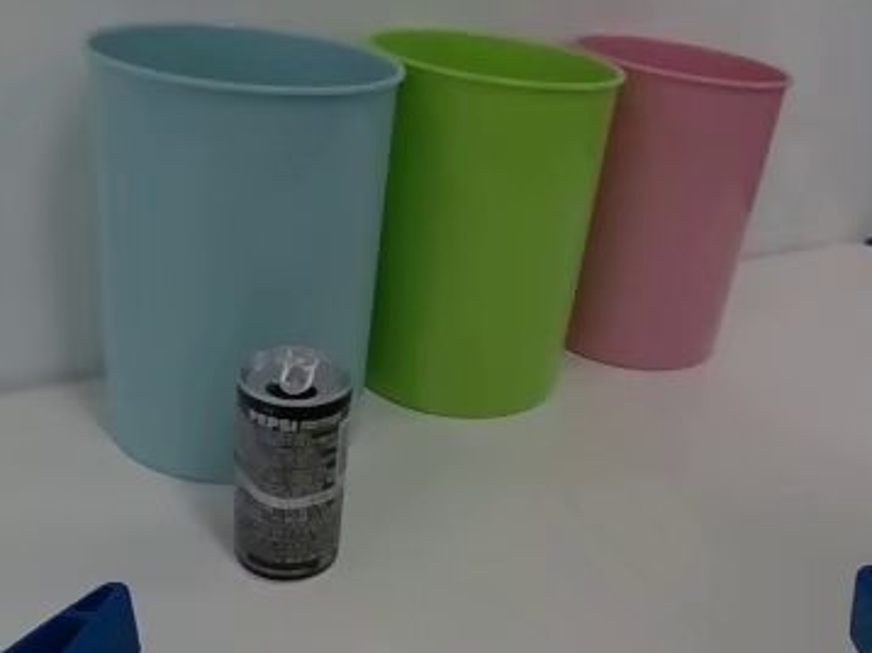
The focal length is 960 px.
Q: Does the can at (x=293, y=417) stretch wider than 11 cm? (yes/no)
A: No
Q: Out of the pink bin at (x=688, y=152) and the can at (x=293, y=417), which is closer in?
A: The can
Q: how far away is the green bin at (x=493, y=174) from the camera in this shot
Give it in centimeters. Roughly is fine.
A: Around 56 cm
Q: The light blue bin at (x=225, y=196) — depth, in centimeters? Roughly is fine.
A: Around 46 cm
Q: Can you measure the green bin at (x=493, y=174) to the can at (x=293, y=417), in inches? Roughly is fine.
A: Around 8 in
